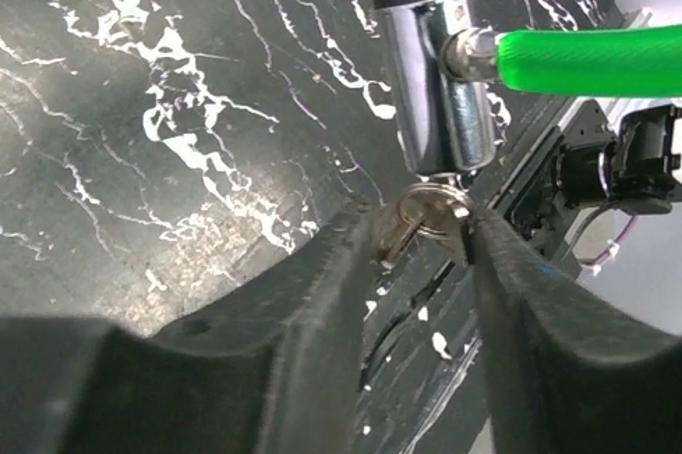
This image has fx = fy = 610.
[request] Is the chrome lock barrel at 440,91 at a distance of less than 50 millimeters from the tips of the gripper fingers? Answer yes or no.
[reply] yes
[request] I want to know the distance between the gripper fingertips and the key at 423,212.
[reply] About 8 millimeters.
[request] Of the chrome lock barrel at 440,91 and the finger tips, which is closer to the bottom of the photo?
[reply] The finger tips.
